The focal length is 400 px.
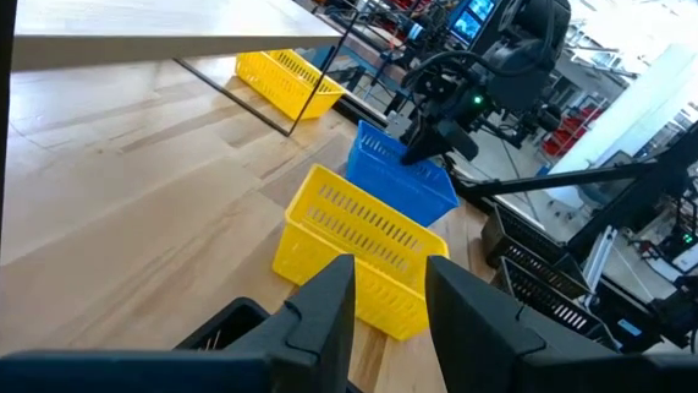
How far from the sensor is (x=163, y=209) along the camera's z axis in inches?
12.31

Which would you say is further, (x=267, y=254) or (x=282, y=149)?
(x=282, y=149)

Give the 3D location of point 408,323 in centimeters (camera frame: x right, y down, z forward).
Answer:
(4.9, 10.4, 32.0)

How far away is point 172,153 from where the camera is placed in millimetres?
377

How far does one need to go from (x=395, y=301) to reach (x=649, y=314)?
73.2 cm

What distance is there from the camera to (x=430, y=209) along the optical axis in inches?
19.19

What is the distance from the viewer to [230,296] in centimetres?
28.1

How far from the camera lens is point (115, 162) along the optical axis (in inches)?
12.88

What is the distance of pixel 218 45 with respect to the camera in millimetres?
231

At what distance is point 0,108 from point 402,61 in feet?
6.26

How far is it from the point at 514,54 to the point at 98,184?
460 mm

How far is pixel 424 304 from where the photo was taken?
30.1 cm

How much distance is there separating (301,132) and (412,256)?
0.898ft

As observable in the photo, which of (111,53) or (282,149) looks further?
(282,149)

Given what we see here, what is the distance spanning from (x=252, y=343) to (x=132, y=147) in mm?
349

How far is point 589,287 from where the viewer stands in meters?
0.63

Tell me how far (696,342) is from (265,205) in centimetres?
88.8

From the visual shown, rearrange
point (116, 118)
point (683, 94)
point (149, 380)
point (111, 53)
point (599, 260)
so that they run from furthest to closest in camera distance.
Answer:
point (683, 94) > point (599, 260) > point (116, 118) > point (111, 53) > point (149, 380)

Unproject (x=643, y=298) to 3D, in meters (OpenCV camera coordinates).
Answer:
(0.623, 0.215, 0.805)

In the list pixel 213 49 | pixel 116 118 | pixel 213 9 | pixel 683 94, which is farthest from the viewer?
pixel 683 94

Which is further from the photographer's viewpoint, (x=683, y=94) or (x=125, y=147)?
(x=683, y=94)

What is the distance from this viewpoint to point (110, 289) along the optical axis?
23.9cm

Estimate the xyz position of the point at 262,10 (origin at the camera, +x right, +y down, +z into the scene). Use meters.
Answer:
(-0.074, -0.160, 0.345)
